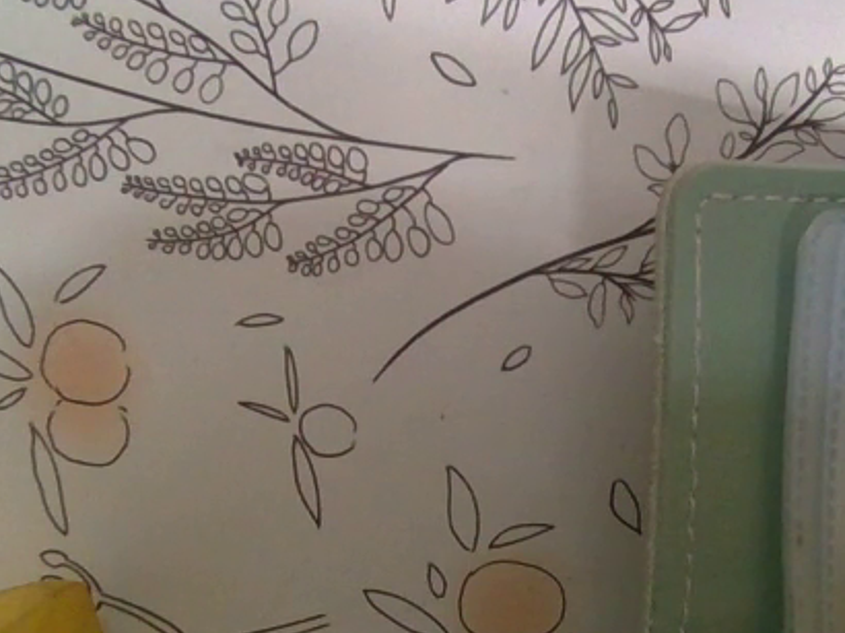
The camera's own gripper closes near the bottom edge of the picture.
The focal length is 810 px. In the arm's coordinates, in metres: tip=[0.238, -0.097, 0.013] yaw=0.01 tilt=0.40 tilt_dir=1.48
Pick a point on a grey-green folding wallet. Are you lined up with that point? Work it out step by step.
Grey-green folding wallet: pixel (732, 219)
Where the gripper would land: (495, 602)
Gap right in the picture ~ 0.026 m
Gap up in the picture ~ 0.045 m
Picture right, in the arm's axes = (cos(yaw), sin(yaw)) = (cos(0.01), sin(0.01)) = (1.000, 0.010)
Picture up, in the arm's axes = (-sin(yaw), cos(yaw)) = (-0.010, 1.000)
Move = gap right * picture right + gap up * picture up = 0.026 * (1.000, 0.010) + 0.045 * (-0.010, 1.000) = (0.026, 0.045) m
Target = tip + move = (0.238, -0.097) + (0.026, 0.045) = (0.264, -0.052) m
Length of the move = sqrt(0.026**2 + 0.045**2) = 0.052 m
Lined up (within 0.02 m)? 0.052 >= 0.02, so no
